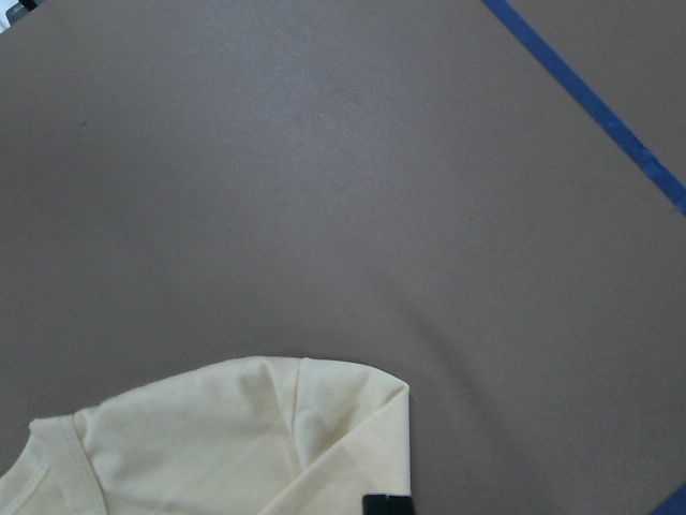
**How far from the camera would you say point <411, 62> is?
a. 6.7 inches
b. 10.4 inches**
b

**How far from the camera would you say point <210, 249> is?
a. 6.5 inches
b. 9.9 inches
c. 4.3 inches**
b

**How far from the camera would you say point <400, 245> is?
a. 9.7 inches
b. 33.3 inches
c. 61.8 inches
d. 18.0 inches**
a

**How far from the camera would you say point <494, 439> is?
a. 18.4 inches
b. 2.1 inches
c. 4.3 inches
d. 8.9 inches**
d

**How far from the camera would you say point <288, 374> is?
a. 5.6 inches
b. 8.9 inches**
b

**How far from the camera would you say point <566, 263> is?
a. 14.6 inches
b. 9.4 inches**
b

